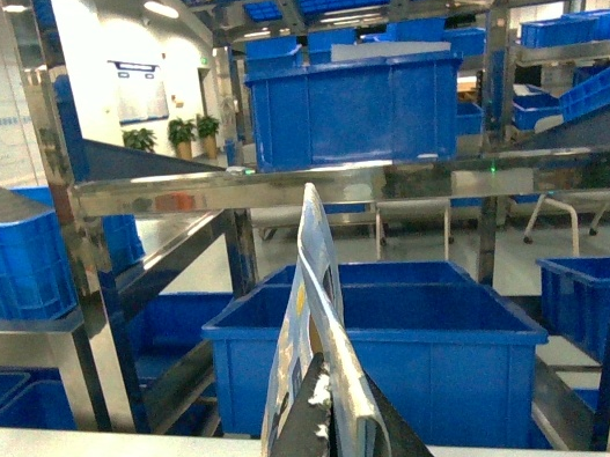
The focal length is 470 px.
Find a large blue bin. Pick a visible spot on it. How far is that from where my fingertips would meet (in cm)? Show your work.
Where the fingertips would meet: pixel (329, 370), depth ≈ 10.0 cm
Large blue bin: pixel (374, 109), depth ≈ 75.4 cm
Ahead = object depth - fingertip depth = 75.4 - 10.0 = 65.4 cm
Right of the fingertips ≈ 12.9 cm
Down from the fingertips ≈ -27.6 cm
Straight-line distance = √(ahead² + right² + down²) = √(65.4² + 12.9² + (-27.6)²) = 72.1 cm
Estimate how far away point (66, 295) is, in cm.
75.0
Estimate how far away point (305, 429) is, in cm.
7.3
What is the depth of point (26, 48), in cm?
51.7
